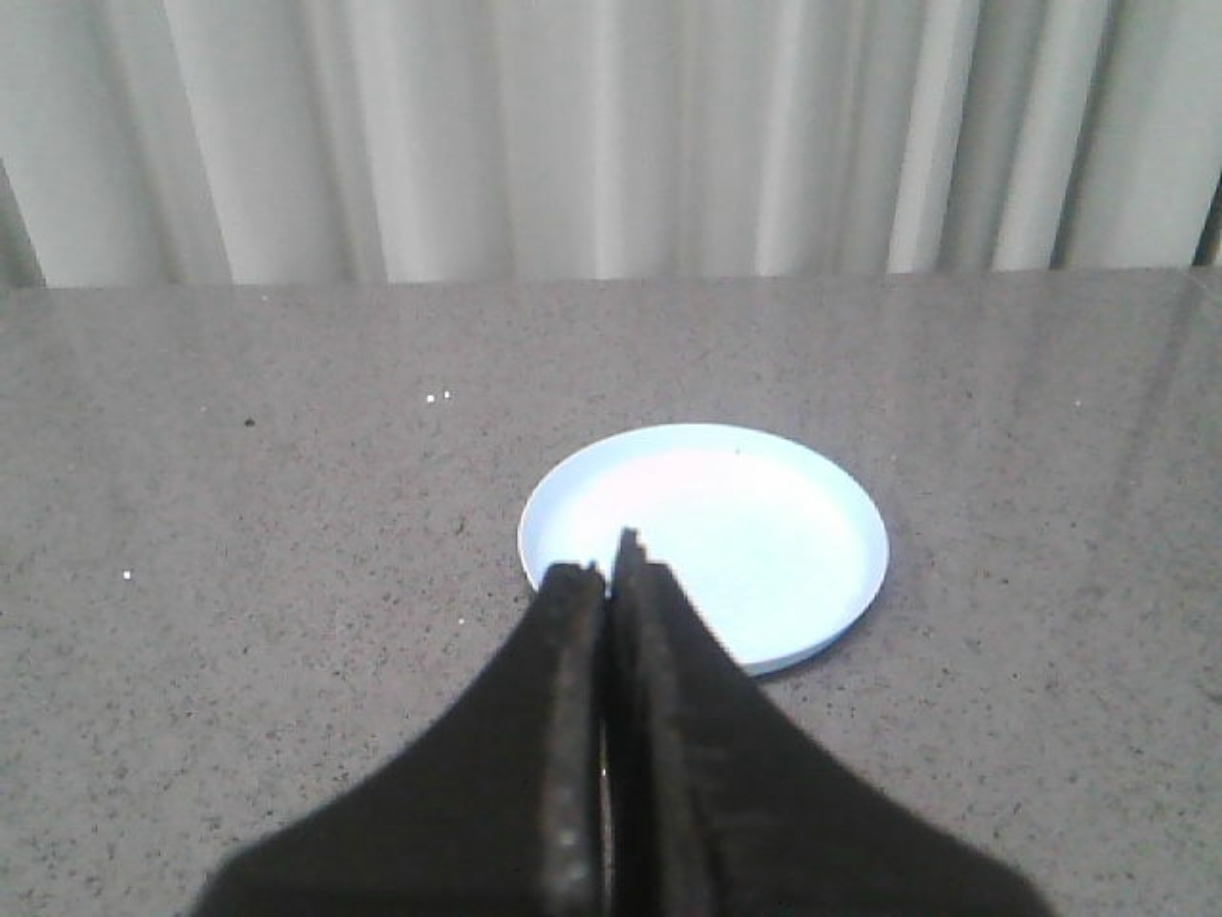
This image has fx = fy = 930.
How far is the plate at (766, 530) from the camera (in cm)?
49.1
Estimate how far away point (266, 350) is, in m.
0.679
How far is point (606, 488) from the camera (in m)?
0.525
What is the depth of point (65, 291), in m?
0.772
